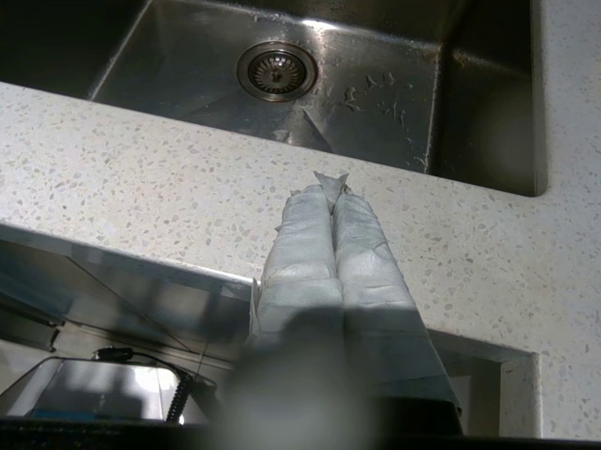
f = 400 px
Pixel (575, 206) is it farther from camera than pixel (596, 43)? True or false?

False.

For this image, determine the depth of pixel (412, 143). Tell me briefly.

55.2 cm from the camera.

Estimate the true distance between pixel (139, 34) and pixel (238, 209). Tell me briefly.

Just about 52.3 cm.

